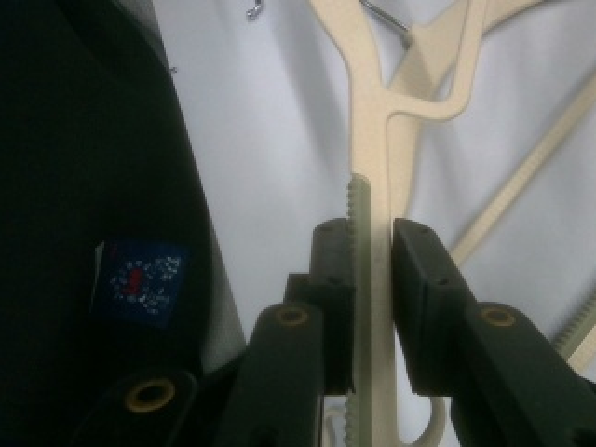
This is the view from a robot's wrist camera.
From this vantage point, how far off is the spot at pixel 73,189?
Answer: I'd estimate 19.1 centimeters.
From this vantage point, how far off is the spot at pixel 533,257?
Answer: I'd estimate 14.8 centimeters.
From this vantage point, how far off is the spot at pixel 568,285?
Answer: I'd estimate 14.4 centimeters.
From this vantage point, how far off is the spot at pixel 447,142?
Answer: I'd estimate 16.0 centimeters.
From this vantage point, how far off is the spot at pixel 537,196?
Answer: I'd estimate 15.0 centimeters.
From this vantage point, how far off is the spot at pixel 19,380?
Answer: I'd estimate 18.3 centimeters.
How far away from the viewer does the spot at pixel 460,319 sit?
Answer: About 6.7 centimeters.
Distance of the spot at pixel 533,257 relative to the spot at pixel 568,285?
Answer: About 1.6 centimeters.
